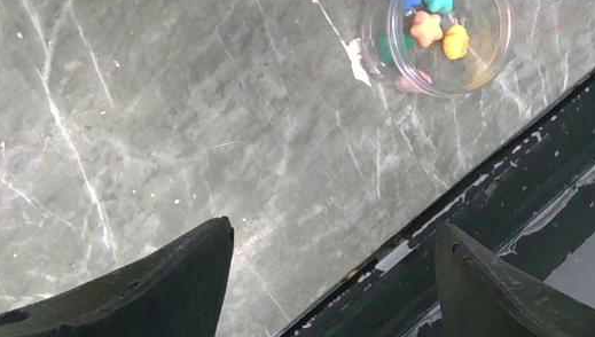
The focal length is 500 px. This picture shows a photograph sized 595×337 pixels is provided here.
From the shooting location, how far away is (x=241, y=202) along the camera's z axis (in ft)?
1.096

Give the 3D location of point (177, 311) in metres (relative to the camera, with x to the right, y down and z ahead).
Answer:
(-0.025, 0.030, 0.107)

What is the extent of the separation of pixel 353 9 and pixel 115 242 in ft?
0.704

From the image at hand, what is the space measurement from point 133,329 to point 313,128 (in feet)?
0.852

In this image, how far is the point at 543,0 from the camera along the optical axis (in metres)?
0.367

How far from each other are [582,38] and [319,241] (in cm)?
27.1

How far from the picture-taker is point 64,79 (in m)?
0.298

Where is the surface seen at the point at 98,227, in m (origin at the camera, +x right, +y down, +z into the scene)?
(-0.120, 0.036, 0.315)

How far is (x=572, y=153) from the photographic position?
39.5 cm

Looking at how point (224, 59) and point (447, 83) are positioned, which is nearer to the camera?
point (224, 59)

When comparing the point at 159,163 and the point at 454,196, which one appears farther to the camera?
the point at 454,196

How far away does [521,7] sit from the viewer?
363 millimetres

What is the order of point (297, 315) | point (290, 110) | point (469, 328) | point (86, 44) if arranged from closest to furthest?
point (469, 328)
point (86, 44)
point (290, 110)
point (297, 315)

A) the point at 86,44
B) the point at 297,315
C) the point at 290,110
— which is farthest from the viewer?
the point at 297,315

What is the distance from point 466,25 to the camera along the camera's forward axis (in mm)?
350

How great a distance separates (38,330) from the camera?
70 mm

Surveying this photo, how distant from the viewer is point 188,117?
318mm

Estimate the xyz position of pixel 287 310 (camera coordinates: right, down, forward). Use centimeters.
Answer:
(-0.7, 10.1, 35.4)

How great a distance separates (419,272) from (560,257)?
0.442 feet

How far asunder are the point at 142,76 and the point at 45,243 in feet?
0.377

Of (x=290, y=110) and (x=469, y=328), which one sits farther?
(x=290, y=110)

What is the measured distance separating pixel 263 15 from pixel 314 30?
35 mm

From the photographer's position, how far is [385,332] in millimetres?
373
